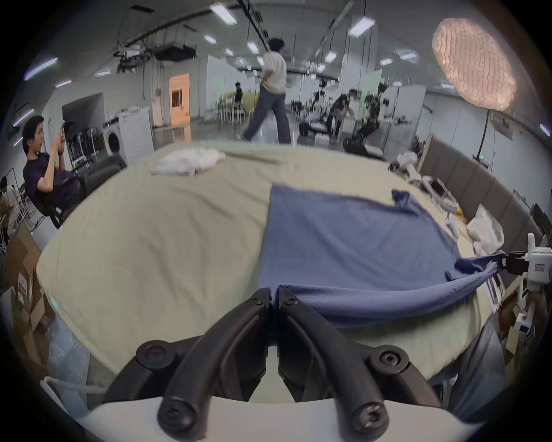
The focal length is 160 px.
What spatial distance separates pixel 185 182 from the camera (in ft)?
1.557

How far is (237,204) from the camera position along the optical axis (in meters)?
0.399

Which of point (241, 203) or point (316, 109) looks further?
point (316, 109)

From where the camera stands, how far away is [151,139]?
5.906 ft

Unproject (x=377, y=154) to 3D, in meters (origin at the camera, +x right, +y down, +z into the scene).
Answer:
(1.708, -1.134, 2.261)

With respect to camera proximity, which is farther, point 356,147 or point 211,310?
point 356,147

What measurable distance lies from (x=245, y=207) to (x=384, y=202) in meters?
0.479

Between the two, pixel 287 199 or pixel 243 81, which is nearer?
pixel 287 199

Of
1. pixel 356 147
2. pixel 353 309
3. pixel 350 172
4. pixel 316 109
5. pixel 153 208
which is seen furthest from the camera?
pixel 316 109

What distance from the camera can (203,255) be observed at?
272 mm

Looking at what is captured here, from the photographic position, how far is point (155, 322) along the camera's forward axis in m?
0.164

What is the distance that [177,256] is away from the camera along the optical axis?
0.857 ft

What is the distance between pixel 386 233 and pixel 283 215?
11.03 inches

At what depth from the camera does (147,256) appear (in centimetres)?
24.7

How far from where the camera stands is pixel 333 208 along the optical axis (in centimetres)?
42.6

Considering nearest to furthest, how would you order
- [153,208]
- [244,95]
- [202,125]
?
[153,208], [202,125], [244,95]

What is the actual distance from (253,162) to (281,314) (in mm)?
633

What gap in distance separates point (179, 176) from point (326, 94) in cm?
396.7

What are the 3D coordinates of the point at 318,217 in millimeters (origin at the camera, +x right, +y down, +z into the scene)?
(102, -9, 387)

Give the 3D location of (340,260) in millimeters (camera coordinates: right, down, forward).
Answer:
(123, 75, 291)

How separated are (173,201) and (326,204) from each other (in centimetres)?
42.5

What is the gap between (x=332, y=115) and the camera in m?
3.232

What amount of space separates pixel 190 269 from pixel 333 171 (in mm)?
628
